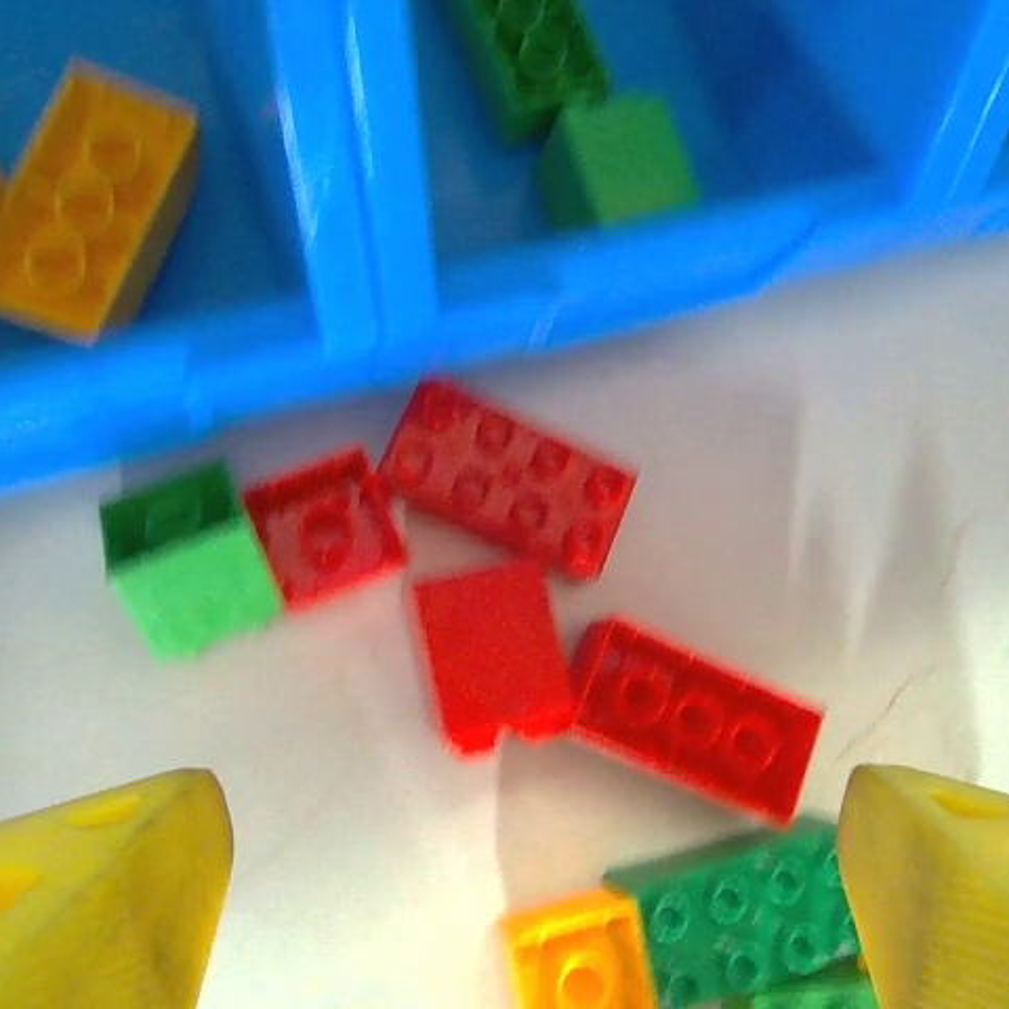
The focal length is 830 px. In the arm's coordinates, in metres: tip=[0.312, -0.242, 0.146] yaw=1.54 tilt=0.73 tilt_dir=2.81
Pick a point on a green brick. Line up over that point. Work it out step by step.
Green brick: at (186, 558)
Where the gripper would land: (411, 753)
Offset right in the image ≈ -0.053 m
Offset up in the image ≈ 0.043 m
Image right, in the arm's axes = (cos(yaw), sin(yaw)) = (cos(1.54), sin(1.54)) = (0.031, 1.000)
Image up, in the arm's axes = (-sin(yaw), cos(yaw)) = (-1.000, 0.031)
Move = offset right × image right + offset up × image up = -0.053 × (0.031, 1.000) + 0.043 × (-1.000, 0.031) = (-0.045, -0.052) m
Target = tip + move = (0.312, -0.242) + (-0.045, -0.052) = (0.267, -0.294) m
Distance to move = √((-0.045)² + (-0.052)²) = 0.069 m
Already lined up (within 0.02 m)? 0.069 ≥ 0.02, so no
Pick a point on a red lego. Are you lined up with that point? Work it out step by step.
Red lego: at (465, 461)
Where the gripper would land: (411, 753)
Offset right in the image ≈ 0.011 m
Offset up in the image ≈ 0.072 m
Image right, in the arm's axes = (cos(yaw), sin(yaw)) = (cos(1.54), sin(1.54)) = (0.031, 1.000)
Image up, in the arm's axes = (-sin(yaw), cos(yaw)) = (-1.000, 0.031)
Move = offset right × image right + offset up × image up = 0.011 × (0.031, 1.000) + 0.072 × (-1.000, 0.031) = (-0.072, 0.013) m
Target = tip + move = (0.312, -0.242) + (-0.072, 0.013) = (0.240, -0.229) m
Distance to move = √((-0.072)² + 0.013²) = 0.073 m
Lined up (within 0.02 m)? 0.073 ≥ 0.02, so no
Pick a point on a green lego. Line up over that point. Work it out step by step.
Green lego: at (745, 915)
Where the gripper would land: (411, 753)
Offset right in the image ≈ 0.081 m
Offset up in the image ≈ -0.041 m
Image right, in the arm's axes = (cos(yaw), sin(yaw)) = (cos(1.54), sin(1.54)) = (0.031, 1.000)
Image up, in the arm's axes = (-sin(yaw), cos(yaw)) = (-1.000, 0.031)
Move = offset right × image right + offset up × image up = 0.081 × (0.031, 1.000) + (-0.041) × (-1.000, 0.031) = (0.044, 0.080) m
Target = tip + move = (0.312, -0.242) + (0.044, 0.080) = (0.356, -0.162) m
Distance to move = √(0.044² + 0.080²) = 0.091 m
Already lined up (within 0.02 m)? 0.091 ≥ 0.02, so no
